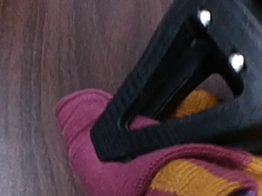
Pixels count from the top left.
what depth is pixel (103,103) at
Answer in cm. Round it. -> ~13 centimeters
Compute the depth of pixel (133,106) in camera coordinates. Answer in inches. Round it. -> ~4 inches
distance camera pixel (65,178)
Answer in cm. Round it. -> ~13 centimeters
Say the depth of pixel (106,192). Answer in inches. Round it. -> ~4 inches
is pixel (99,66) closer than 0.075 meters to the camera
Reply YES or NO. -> NO
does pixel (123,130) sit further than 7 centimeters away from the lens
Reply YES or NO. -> YES
